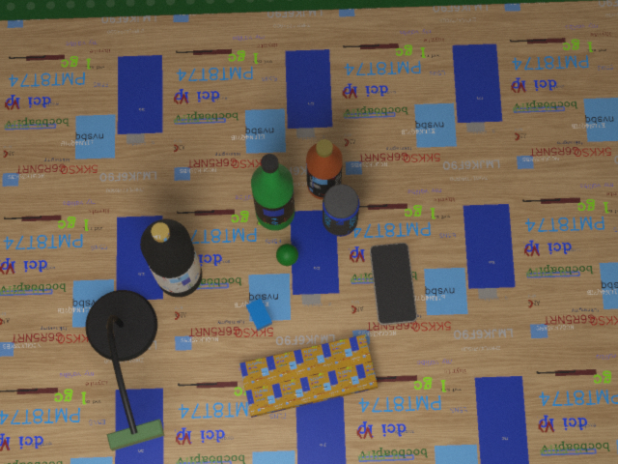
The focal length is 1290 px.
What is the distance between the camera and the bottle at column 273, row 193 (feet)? 7.5 feet
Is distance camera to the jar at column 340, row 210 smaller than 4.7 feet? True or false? false
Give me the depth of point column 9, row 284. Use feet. 8.1 feet
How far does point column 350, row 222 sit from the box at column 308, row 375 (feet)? 1.0 feet
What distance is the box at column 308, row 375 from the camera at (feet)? 7.8 feet
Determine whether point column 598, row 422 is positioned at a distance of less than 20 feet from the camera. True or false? true
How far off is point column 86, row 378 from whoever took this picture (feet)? 7.9 feet
